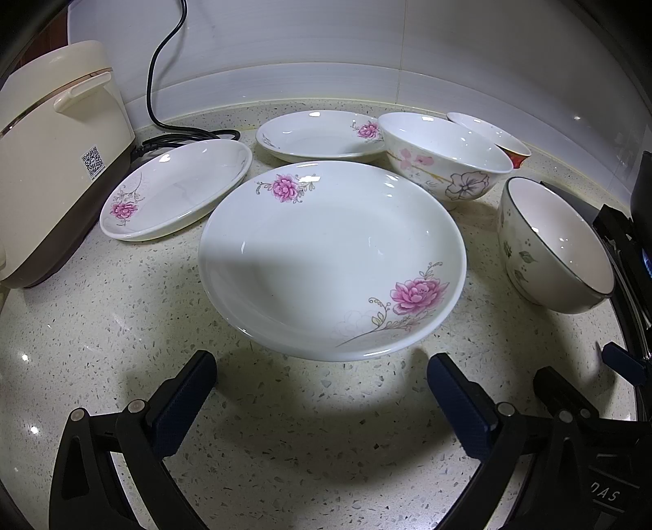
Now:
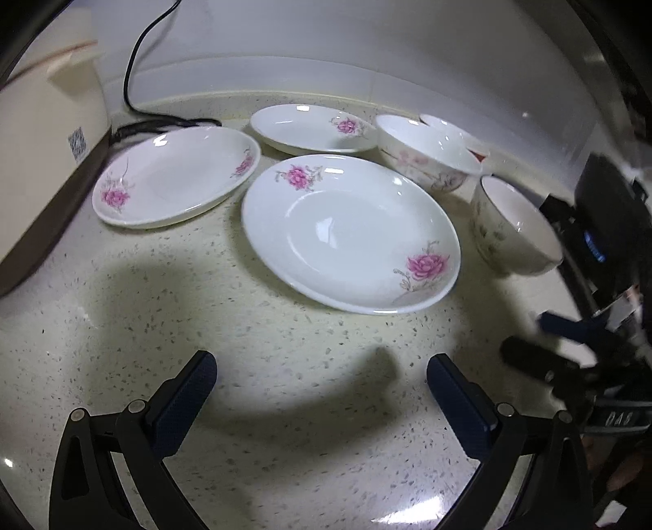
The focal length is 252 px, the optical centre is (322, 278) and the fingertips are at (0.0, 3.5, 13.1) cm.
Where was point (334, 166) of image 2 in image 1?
[316, 172]
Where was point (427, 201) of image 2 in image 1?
[434, 210]
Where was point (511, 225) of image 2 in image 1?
[542, 242]
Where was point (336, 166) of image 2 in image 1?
[316, 172]
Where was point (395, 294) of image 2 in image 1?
[358, 332]
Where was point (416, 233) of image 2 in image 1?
[414, 251]
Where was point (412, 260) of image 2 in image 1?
[401, 287]
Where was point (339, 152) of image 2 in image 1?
[340, 157]
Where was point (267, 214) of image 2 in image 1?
[236, 229]
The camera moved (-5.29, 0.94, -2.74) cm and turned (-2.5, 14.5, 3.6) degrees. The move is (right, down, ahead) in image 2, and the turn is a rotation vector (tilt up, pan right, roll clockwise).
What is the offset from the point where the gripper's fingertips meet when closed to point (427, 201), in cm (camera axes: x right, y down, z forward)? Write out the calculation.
Same point in image 1: (434, 210)
Lens distortion: noticeable, but triangulation still works here
With the camera's turn undone = (434, 210) rotated by (2.5, -14.5, -3.6) degrees = (361, 199)
Parallax in x = 361 - 427 = -66 px
Pixels from centre = 361 - 322 = 39 px
Depth = (focal length · move right - pixels from centre · move ahead) / parallax = (252 · (-5.29) - 39 · (-2.74)) / (-66) = (-1333.08 - (-106.86)) / (-66) = -1226.22 / (-66) = 18.6 cm
Right of the camera ≈ 8.6 cm
Down from the camera ≈ -6.3 cm
Offset = (right, down, depth) - fingertips = (8.6, -6.3, 18.6) - (0.0, 3.5, 13.1) = (8.6, -9.8, 5.5) cm
If I closed now, would that point be between the fingertips? no
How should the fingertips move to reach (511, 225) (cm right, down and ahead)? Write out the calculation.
Same point in image 1: (542, 242)
Lens distortion: too large to triangulate
Estimated depth ≈ 14.2 cm
Right of the camera ≈ 13.8 cm
Down from the camera ≈ -3.9 cm
Offset = (right, down, depth) - fingertips = (13.8, -3.9, 14.2) - (0.0, 3.5, 13.1) = (13.8, -7.4, 1.1) cm
If I closed now, would that point be between the fingertips? no
